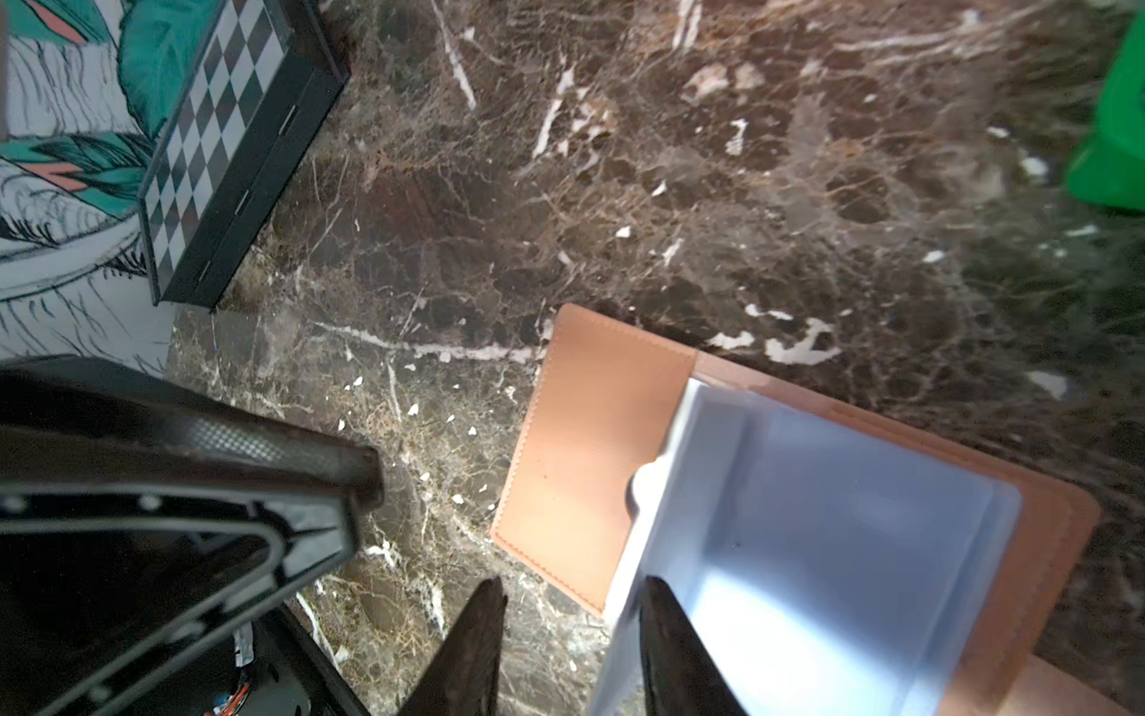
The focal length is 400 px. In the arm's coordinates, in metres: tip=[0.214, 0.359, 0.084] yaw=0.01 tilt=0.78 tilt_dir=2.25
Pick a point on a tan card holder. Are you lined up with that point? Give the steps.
Tan card holder: pixel (614, 374)
Spot straight below the gripper: (658, 533)
Error right in the picture: about -0.012 m
Error up in the picture: about 0.057 m
Picture right, in the arm's axes = (cos(yaw), sin(yaw)) = (cos(0.01), sin(0.01)) = (1.000, 0.010)
Picture up, in the arm's axes = (-sin(yaw), cos(yaw)) = (-0.010, 1.000)
Move = error right * picture right + error up * picture up = -0.012 * (1.000, 0.010) + 0.057 * (-0.010, 1.000) = (-0.013, 0.057) m
Goal = tip + move = (0.214, 0.359) + (-0.013, 0.057) = (0.201, 0.416) m
Distance to move = sqrt((-0.013)^2 + 0.057^2) = 0.058 m
Lined up (within 0.02 m)? 0.058 >= 0.02, so no
